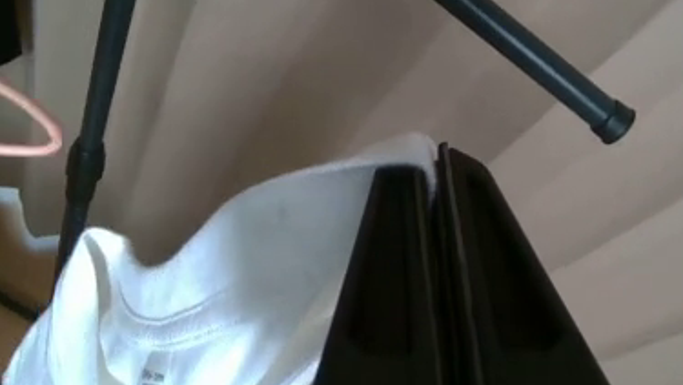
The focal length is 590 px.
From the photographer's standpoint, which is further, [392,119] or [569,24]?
[392,119]

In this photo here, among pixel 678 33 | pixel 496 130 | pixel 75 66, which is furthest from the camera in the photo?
pixel 75 66

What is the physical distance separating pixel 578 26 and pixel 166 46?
547 millimetres

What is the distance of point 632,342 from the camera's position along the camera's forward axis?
2.966 ft

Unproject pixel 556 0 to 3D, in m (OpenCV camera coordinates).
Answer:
(0.213, -0.190, 0.572)

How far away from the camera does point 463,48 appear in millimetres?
655

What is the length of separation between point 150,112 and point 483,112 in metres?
0.534

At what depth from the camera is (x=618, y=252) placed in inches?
30.79

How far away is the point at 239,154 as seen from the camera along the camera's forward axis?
960mm

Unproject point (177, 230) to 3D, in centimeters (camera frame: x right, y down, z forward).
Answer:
(-32.4, 7.6, 120.1)

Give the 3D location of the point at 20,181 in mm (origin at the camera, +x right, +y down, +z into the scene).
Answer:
(-696, -24, 1334)

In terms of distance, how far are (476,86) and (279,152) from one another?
1.124ft

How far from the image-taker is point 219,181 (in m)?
1.031

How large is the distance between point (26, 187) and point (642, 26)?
1.148m

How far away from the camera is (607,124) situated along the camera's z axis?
323 mm

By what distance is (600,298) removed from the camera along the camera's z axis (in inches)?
33.86

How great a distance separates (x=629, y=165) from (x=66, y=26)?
2.498 ft

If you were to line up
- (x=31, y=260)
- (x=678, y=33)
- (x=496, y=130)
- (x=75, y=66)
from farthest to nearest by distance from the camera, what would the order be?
(x=31, y=260) > (x=75, y=66) > (x=496, y=130) > (x=678, y=33)

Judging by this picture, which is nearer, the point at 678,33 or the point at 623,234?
the point at 678,33

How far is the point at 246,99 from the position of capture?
859 millimetres

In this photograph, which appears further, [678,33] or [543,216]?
[543,216]

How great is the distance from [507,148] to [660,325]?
15.40 inches

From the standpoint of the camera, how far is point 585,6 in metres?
0.562
